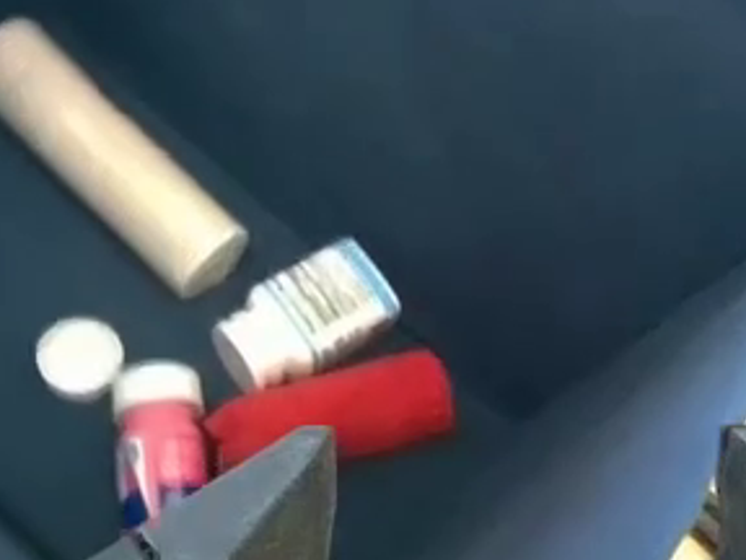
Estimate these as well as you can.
**How much jaw opening does the small white cap located at (79, 353) require? A rough figure will do.**
Approximately 4 cm.

**Any idea how far the pale tube located at (107, 193) is from the blue label located at (301, 312)? A rough figure will do.**
11 cm or so.

**Could you estimate how far the red bottle located at (335, 408) is from the camera? A rough figure will do.**
Somewhere near 39 cm.

